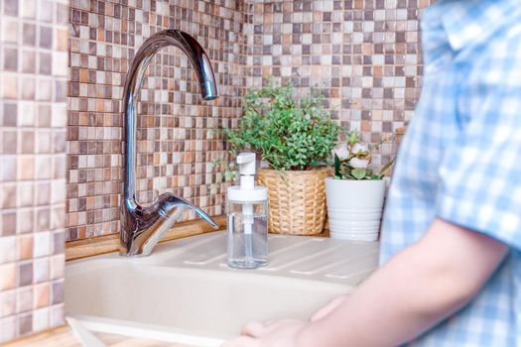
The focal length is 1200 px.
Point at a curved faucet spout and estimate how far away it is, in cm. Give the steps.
Position in the image: (166, 204)
Edges: (140, 254), (172, 30)
Size in pixels = sqrt((172 - 140)^2 + (254 - 30)^2) = 226 px
Physical size: about 33.9 cm
Depth = focal length * physical size / size in pixels = 1200 * 33.9 / 226 = 180.0 cm
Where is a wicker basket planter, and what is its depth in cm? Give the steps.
Position in the image: (295, 200)
Edges: (284, 173), (310, 234)
Size in pixels = sqrt((310 - 284)^2 + (234 - 173)^2) = 66 px
Physical size: about 11.6 cm
Depth = focal length * physical size / size in pixels = 1200 * 11.6 / 66 = 210.9 cm
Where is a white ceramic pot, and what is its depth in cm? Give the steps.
Position in the image: (354, 208)
Edges: (350, 179), (358, 240)
Size in pixels = sqrt((358 - 350)^2 + (240 - 179)^2) = 62 px
Physical size: about 10.4 cm
Depth = focal length * physical size / size in pixels = 1200 * 10.4 / 62 = 201.3 cm
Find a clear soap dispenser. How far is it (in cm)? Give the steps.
Position in the image: (247, 218)
Edges: (247, 153), (247, 268)
Size in pixels = 268 - 153 = 115 px
Physical size: about 17.6 cm
Depth = focal length * physical size / size in pixels = 1200 * 17.6 / 115 = 183.7 cm
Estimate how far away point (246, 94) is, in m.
2.217
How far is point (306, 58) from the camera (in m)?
2.182
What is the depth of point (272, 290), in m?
1.753
